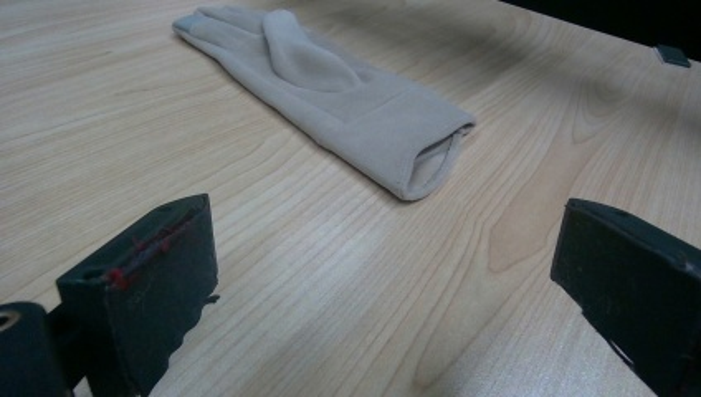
I'd like to know which is nearer the camera: point (528, 110) or point (151, 123). Point (151, 123).
Need the farther of point (356, 19) and point (305, 42) from the camera. Point (356, 19).
depth from camera for point (420, 290)
A rough figure will do. Say it as you would aloud. Fourteen centimetres.
quick q: point (349, 286) under 20 centimetres from the cam? (yes/no) Yes.
